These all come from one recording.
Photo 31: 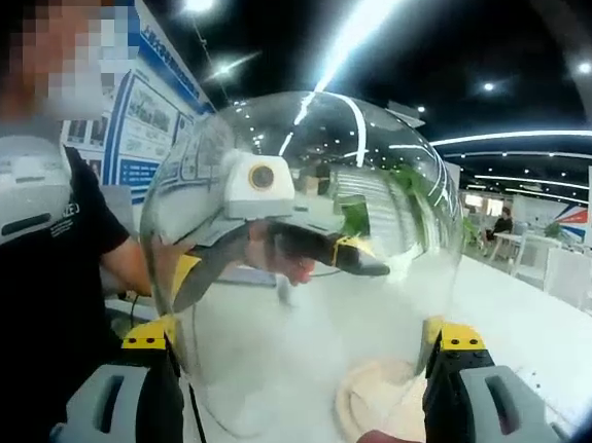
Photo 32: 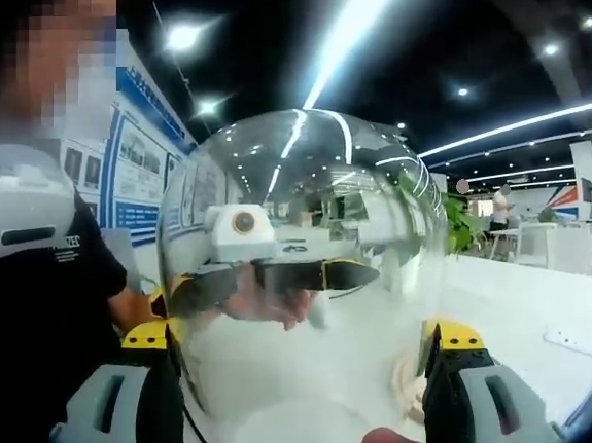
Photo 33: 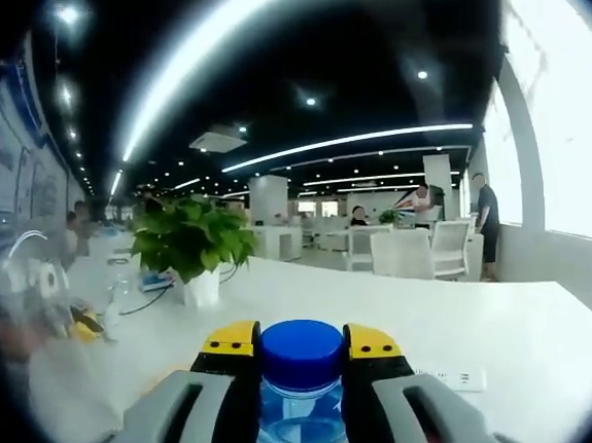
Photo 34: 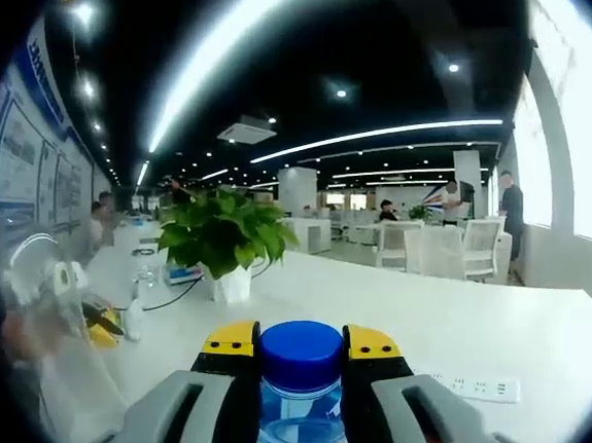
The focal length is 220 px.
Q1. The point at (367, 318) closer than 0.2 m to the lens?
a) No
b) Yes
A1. a) No

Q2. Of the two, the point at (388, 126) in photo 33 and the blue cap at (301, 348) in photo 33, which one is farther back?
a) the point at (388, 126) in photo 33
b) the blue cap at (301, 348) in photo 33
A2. a) the point at (388, 126) in photo 33

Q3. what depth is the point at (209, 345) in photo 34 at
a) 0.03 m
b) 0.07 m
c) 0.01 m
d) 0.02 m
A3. b) 0.07 m

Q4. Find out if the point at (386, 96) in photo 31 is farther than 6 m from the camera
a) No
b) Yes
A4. a) No

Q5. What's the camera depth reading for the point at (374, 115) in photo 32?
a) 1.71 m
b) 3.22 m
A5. b) 3.22 m

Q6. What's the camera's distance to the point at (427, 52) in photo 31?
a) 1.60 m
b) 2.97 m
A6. a) 1.60 m

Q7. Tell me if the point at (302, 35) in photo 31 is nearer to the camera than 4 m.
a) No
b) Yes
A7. b) Yes

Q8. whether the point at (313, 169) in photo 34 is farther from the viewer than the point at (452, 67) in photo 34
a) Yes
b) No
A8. a) Yes

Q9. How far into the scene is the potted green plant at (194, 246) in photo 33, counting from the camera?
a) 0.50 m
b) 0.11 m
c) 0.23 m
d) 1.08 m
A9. a) 0.50 m

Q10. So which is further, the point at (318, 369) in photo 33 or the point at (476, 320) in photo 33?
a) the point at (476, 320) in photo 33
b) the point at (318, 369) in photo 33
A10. a) the point at (476, 320) in photo 33

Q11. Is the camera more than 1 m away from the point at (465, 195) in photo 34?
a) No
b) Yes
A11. b) Yes

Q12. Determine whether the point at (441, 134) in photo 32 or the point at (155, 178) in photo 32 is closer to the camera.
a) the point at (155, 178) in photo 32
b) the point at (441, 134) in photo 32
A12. a) the point at (155, 178) in photo 32

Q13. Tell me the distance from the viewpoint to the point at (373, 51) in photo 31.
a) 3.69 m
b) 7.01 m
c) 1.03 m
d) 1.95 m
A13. d) 1.95 m

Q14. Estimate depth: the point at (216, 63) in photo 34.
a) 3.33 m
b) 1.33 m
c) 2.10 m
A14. c) 2.10 m

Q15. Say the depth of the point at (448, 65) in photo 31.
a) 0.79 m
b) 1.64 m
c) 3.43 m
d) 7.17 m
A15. b) 1.64 m

